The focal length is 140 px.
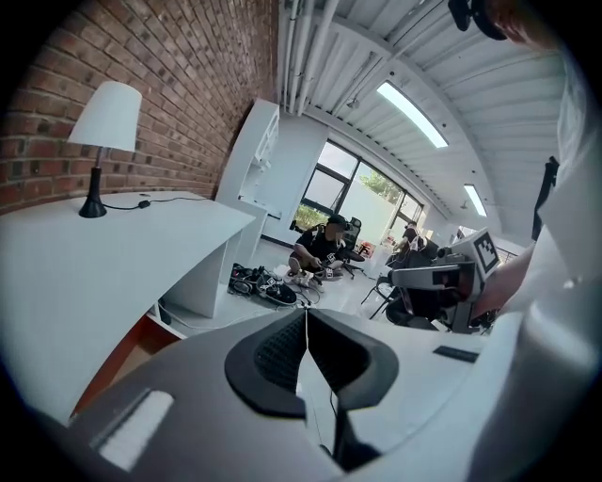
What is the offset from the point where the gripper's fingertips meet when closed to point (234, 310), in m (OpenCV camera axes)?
(-0.573, 0.521, 0.917)

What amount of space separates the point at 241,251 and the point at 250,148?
3.884ft

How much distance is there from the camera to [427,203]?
3.487 meters

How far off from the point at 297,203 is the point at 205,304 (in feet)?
8.068

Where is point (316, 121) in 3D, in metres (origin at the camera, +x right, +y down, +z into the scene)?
(0.257, -2.439, 2.445)

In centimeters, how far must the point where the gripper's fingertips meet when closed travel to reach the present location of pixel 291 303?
129.9

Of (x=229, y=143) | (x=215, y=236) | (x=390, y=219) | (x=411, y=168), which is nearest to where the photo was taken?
(x=215, y=236)

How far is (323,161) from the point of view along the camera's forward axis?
2974 millimetres

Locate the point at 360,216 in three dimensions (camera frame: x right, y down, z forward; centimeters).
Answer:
(145.5, -61.2, 349.2)

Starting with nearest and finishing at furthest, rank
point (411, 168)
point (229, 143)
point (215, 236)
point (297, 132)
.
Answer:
point (215, 236), point (229, 143), point (297, 132), point (411, 168)

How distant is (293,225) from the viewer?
3088 mm

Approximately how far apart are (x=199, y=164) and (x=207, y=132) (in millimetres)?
273

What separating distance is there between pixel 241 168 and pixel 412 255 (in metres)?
1.931

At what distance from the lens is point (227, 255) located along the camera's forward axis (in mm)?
1066

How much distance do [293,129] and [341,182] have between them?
1583 millimetres

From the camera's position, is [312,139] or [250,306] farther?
[312,139]

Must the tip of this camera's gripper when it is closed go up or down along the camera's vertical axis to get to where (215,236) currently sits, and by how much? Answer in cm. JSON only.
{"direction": "up", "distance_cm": 6.5}

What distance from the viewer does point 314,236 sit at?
1624 mm

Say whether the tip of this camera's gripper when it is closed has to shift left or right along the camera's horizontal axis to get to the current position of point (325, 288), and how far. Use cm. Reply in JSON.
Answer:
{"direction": "right", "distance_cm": 31.4}

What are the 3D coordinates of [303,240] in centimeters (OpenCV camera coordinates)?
(-0.8, 0.8, 162.1)

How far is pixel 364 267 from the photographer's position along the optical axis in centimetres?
359.5

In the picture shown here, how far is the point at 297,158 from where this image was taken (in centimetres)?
262.5

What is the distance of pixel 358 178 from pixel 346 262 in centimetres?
205.5

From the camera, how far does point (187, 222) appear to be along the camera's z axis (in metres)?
0.468

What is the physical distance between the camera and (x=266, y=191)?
8.858 feet

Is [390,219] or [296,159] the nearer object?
[296,159]

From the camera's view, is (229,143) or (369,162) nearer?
(229,143)
